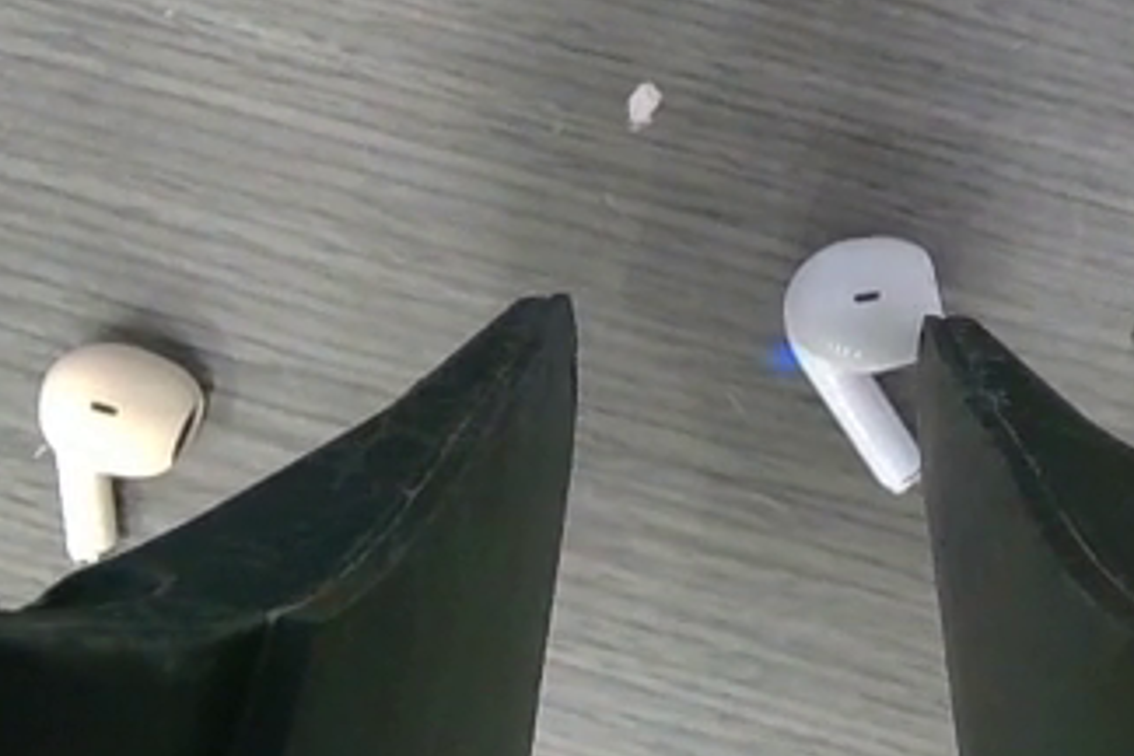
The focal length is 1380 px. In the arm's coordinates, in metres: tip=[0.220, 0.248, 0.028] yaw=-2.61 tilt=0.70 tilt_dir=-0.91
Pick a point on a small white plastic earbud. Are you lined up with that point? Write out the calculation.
Small white plastic earbud: at (859, 323)
Going straight down, the gripper lands at: (752, 320)
Gap right in the image ≈ 0.013 m
Gap up in the image ≈ 0.003 m
Image right, in the arm's axes = (cos(yaw), sin(yaw)) = (cos(-2.61), sin(-2.61)) = (-0.862, -0.507)
Image up, in the arm's axes = (-sin(yaw), cos(yaw)) = (0.507, -0.862)
Move = gap right × image right + gap up × image up = 0.013 × (-0.862, -0.507) + 0.003 × (0.507, -0.862) = (-0.010, -0.009) m
Goal = tip + move = (0.220, 0.248) + (-0.010, -0.009) = (0.210, 0.239) m
Length of the move = √((-0.010)² + (-0.009)²) = 0.013 m
Lined up (within 0.02 m)? 0.013 < 0.02, so yes
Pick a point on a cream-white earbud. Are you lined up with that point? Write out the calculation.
Cream-white earbud: at (113, 407)
Going straight down, the gripper lands at: (752, 320)
Gap right in the image ≈ -0.073 m
Gap up in the image ≈ -0.010 m
Image right, in the arm's axes = (cos(yaw), sin(yaw)) = (cos(-2.61), sin(-2.61)) = (-0.862, -0.507)
Image up, in the arm's axes = (-sin(yaw), cos(yaw)) = (0.507, -0.862)
Move = gap right × image right + gap up × image up = -0.073 × (-0.862, -0.507) + (-0.010) × (0.507, -0.862) = (0.058, 0.046) m
Goal = tip + move = (0.220, 0.248) + (0.058, 0.046) = (0.278, 0.294) m
Length of the move = √(0.058² + 0.046²) = 0.074 m
Lined up (within 0.02 m)? 0.074 ≥ 0.02, so no
